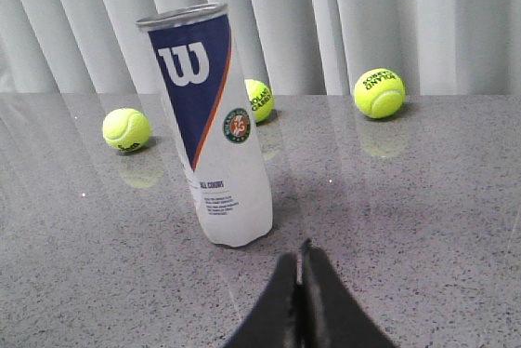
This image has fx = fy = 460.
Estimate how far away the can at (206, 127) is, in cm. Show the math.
True size: about 6.5 cm
Edge pixels: (174, 138), (251, 113)
Size in pixels = sqrt((251 - 174)^2 + (138 - 113)^2) = 81 px
Depth = focal length * true size / size in pixels = 460 * 6.5 / 81 = 36.9 cm
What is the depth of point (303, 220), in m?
0.446
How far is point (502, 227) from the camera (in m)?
0.383
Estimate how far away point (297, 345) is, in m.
0.082
